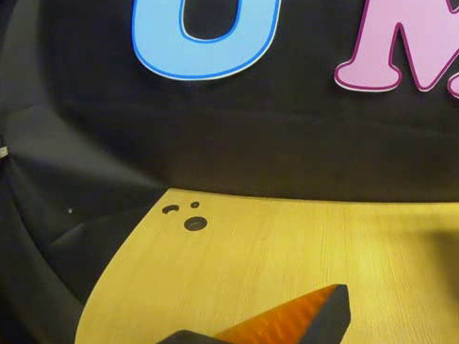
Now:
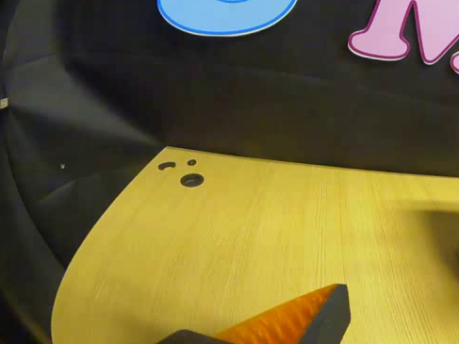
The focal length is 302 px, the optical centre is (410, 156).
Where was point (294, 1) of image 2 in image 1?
[272, 36]
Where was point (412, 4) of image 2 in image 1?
[398, 27]
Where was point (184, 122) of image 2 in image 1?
[182, 164]
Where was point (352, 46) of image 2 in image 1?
[339, 80]
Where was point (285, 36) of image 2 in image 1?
[268, 74]
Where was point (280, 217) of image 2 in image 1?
[284, 260]
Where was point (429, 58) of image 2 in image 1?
[424, 85]
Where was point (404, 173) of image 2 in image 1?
[412, 203]
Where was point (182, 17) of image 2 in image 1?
[161, 62]
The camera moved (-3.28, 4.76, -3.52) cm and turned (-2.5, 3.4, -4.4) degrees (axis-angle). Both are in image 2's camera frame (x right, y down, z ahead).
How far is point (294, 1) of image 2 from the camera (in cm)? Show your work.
Same point in image 1: (272, 36)
Lens distortion: too large to triangulate
Depth by eye: about 44.9 cm
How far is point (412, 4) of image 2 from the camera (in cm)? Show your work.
Same point in image 1: (398, 27)
Lens distortion: too large to triangulate
Depth by eye: about 51.0 cm
